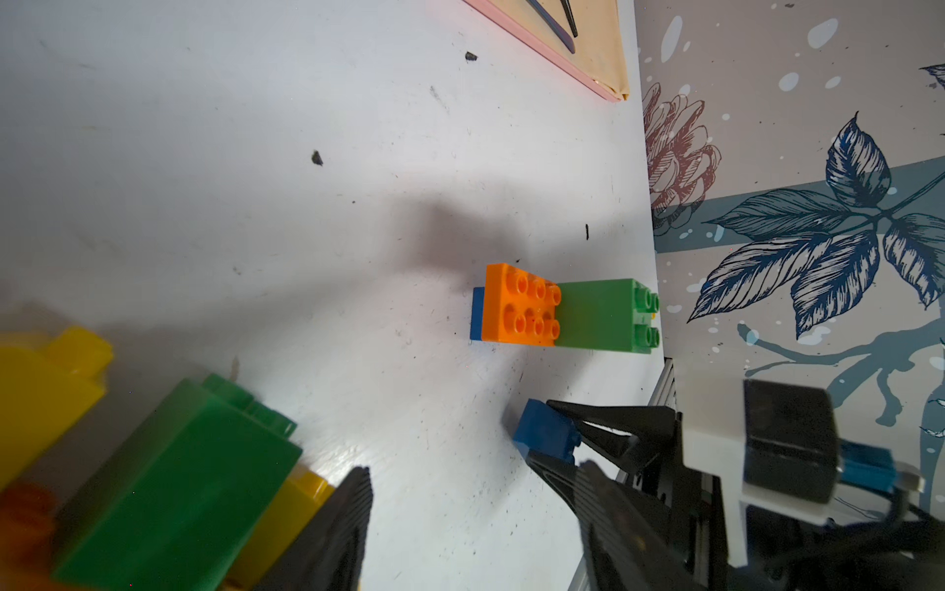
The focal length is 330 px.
Decreasing the gripper's distance from the orange brick located at (523, 298) requires a lateral move to the right.
Decreasing the gripper's distance from the green brick located at (605, 311) requires a lateral move to the right.
Pushing the small blue brick located at (546, 432) to the orange brick located at (523, 298) moves it, in depth from the camera, closer
To avoid the small blue brick located at (546, 432), the gripper should sidestep left.
